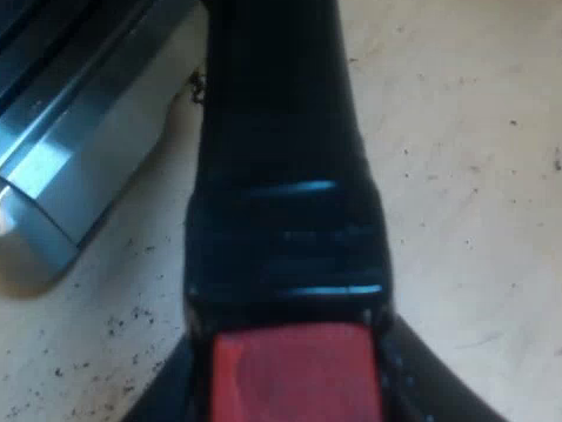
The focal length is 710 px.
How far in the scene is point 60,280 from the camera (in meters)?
0.278

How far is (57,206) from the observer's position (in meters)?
0.244

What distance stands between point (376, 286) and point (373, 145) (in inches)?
9.13

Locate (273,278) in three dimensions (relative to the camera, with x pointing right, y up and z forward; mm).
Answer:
(-1, -8, 88)

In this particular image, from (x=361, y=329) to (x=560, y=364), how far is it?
22.7 centimetres

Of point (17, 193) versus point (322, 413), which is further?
point (17, 193)

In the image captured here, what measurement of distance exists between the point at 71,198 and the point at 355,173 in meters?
0.174

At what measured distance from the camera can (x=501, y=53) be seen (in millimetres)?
339

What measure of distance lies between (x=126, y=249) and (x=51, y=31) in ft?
0.289

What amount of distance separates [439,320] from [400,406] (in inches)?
8.08

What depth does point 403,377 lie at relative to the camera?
9.3 centimetres

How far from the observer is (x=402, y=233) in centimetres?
30.0

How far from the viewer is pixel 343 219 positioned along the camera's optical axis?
93mm

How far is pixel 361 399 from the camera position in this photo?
8.4cm

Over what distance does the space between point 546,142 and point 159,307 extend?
0.184 metres

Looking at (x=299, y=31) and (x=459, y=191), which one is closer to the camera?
(x=299, y=31)

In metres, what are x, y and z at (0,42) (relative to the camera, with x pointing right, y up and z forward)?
(-0.098, 0.059, 0.248)

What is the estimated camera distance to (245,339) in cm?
8.6

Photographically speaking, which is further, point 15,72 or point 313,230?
point 15,72

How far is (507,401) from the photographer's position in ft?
0.913

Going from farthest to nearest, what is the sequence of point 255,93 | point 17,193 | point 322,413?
point 17,193
point 255,93
point 322,413

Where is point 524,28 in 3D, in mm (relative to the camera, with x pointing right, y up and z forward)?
(116, 87, 345)

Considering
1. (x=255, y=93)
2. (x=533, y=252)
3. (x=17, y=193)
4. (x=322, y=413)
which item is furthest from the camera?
(x=533, y=252)
